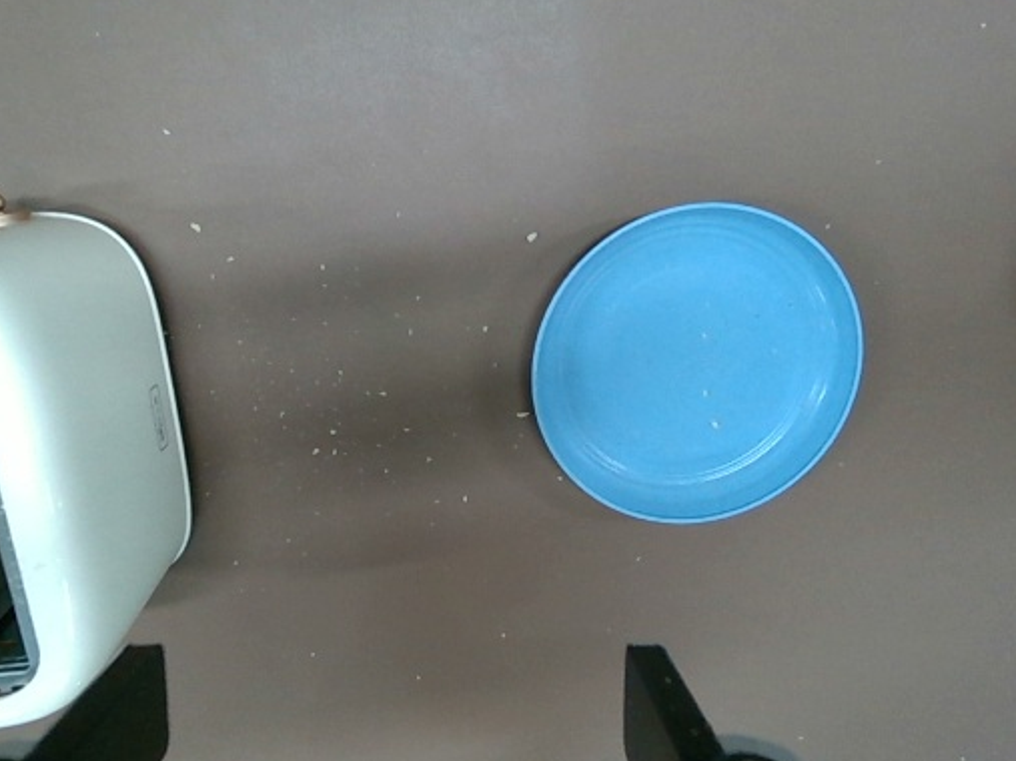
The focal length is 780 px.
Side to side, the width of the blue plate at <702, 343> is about 199 millimeters.
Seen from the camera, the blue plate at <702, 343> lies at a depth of 475 millimeters.
